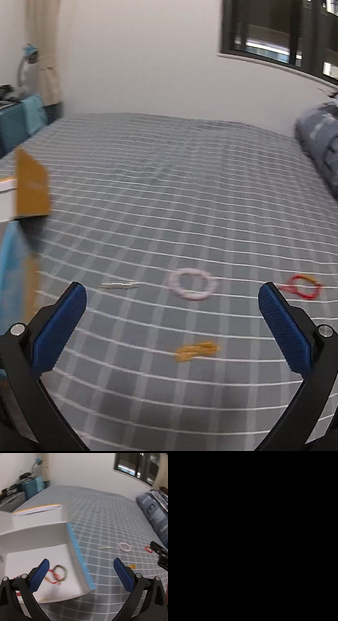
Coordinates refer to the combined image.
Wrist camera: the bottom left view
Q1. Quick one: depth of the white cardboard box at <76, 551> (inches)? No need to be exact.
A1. 8 inches

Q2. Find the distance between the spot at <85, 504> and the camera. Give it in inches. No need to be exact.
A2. 28 inches

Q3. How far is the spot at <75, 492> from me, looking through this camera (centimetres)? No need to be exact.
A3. 89 centimetres

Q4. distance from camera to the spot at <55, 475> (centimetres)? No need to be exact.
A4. 92 centimetres

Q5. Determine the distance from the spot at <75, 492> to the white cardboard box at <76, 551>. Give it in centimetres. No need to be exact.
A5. 92 centimetres

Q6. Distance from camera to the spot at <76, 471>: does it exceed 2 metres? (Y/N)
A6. N

